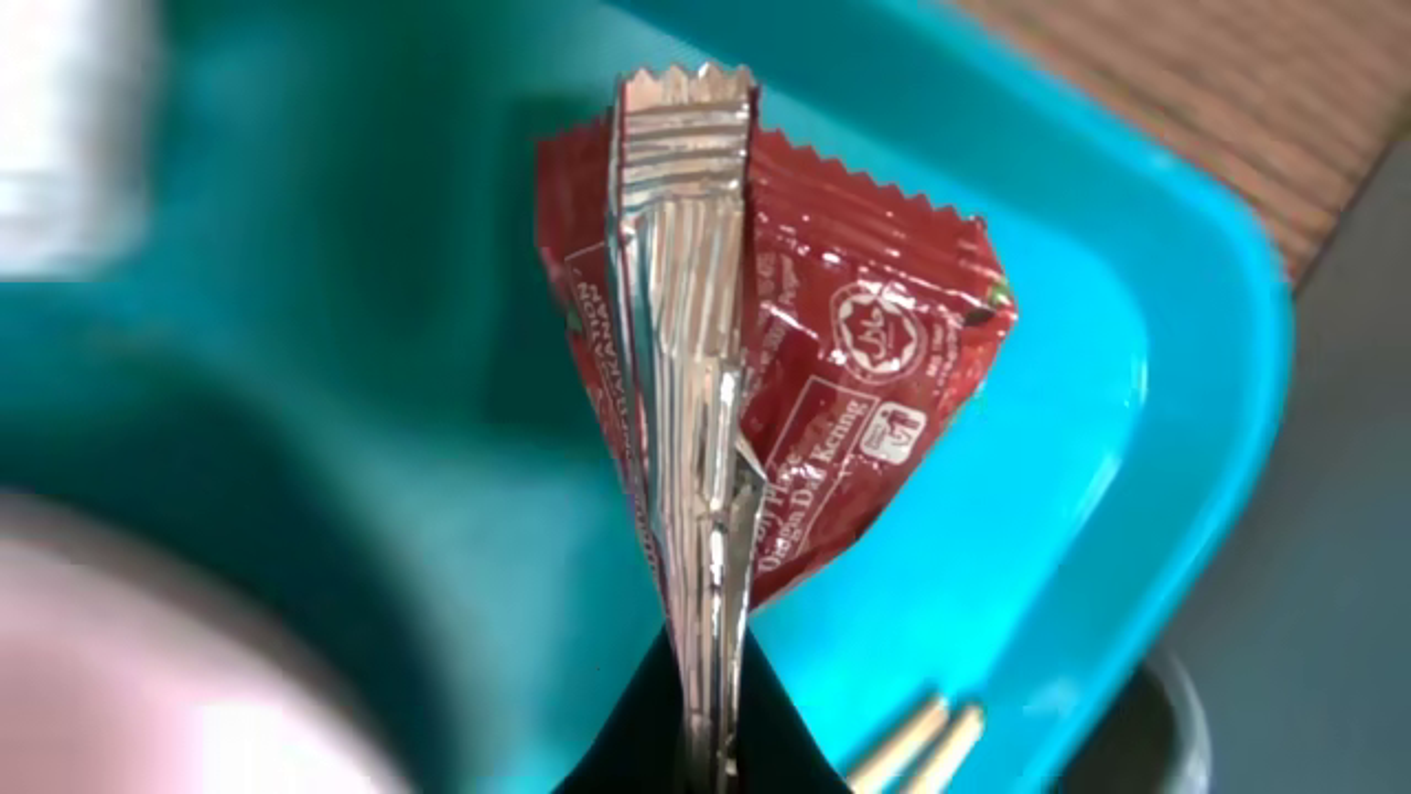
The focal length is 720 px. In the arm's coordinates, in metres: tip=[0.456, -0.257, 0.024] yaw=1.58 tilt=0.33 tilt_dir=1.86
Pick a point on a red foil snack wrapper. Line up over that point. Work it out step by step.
Red foil snack wrapper: pixel (849, 378)
Where the gripper would land: (650, 543)
Error right in the image: about 0.012 m
Error up in the image: about 0.041 m
Image right, in the arm's axes = (cos(yaw), sin(yaw)) = (cos(1.58), sin(1.58)) = (-0.009, 1.000)
Image up, in the arm's axes = (-sin(yaw), cos(yaw)) = (-1.000, -0.009)
Move = error right * image right + error up * image up = 0.012 * (-0.009, 1.000) + 0.041 * (-1.000, -0.009) = (-0.041, 0.012) m
New position = tip + move = (0.456, -0.257) + (-0.041, 0.012) = (0.415, -0.245) m
Length of the move = sqrt((-0.041)^2 + 0.012^2) = 0.043 m
Lined up before moving (within 0.02 m)? 0.043 >= 0.02, so no
